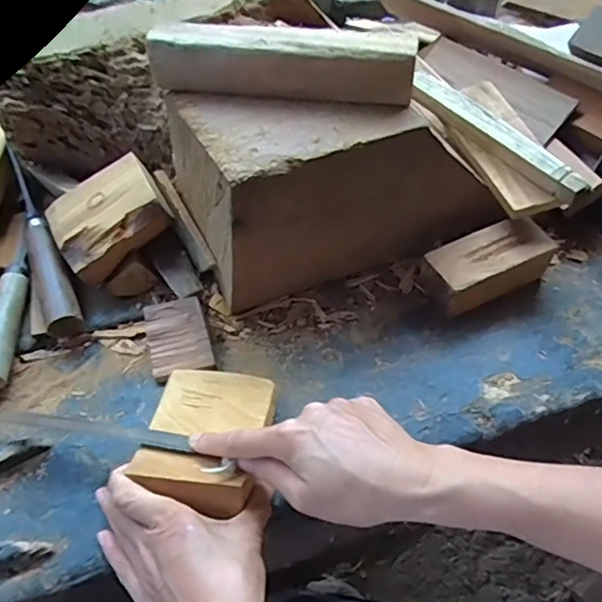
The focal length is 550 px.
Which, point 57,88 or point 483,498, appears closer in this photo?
point 483,498

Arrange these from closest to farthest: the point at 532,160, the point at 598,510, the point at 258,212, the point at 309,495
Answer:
1. the point at 598,510
2. the point at 309,495
3. the point at 258,212
4. the point at 532,160

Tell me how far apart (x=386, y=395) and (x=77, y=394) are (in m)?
0.27

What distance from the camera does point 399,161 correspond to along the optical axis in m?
0.46

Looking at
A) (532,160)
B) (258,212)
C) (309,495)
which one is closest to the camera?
(309,495)

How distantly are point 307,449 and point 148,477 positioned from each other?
0.12m

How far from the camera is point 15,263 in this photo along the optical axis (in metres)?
0.55

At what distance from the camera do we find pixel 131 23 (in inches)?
21.95

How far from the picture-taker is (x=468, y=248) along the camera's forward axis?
51.2cm

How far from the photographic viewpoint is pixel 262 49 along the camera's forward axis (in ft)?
1.44

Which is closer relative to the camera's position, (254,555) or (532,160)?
(254,555)

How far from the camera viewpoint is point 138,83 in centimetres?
55.0

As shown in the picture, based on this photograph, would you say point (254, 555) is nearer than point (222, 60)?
Yes

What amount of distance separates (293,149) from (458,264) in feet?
0.61

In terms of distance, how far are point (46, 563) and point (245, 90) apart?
15.71 inches

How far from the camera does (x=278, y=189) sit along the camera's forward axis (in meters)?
0.43

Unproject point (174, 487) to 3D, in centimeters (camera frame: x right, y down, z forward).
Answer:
(-8.8, 12.9, 38.5)

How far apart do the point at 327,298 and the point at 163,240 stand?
0.18 meters

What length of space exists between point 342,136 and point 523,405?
0.880ft

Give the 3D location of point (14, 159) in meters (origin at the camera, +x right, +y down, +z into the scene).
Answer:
(-0.310, -0.153, 0.600)

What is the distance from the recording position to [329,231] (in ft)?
1.63

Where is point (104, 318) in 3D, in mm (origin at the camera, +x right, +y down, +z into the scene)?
(-193, 17, 544)

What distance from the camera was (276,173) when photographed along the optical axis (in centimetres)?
42.1
